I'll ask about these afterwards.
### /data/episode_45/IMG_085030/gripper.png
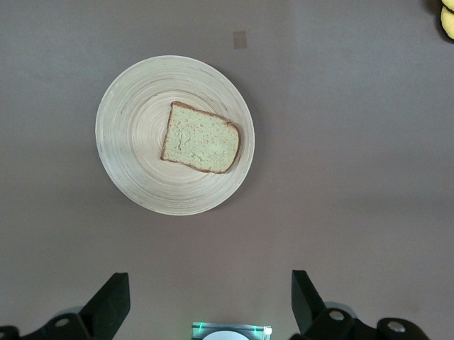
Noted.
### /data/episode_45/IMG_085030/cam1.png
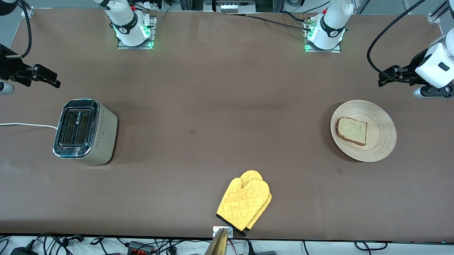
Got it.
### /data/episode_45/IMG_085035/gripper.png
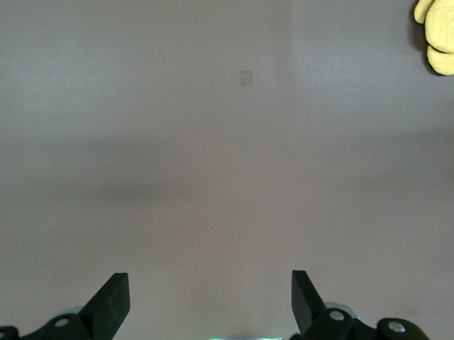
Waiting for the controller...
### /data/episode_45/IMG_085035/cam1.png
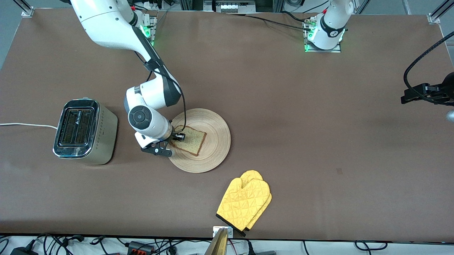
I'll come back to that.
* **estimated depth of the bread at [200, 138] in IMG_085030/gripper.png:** 52.0 centimeters
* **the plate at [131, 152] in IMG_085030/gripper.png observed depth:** 54.9 centimeters
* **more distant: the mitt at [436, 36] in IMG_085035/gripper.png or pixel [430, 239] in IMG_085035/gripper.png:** pixel [430, 239] in IMG_085035/gripper.png
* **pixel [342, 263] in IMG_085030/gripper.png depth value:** 60.8 centimeters
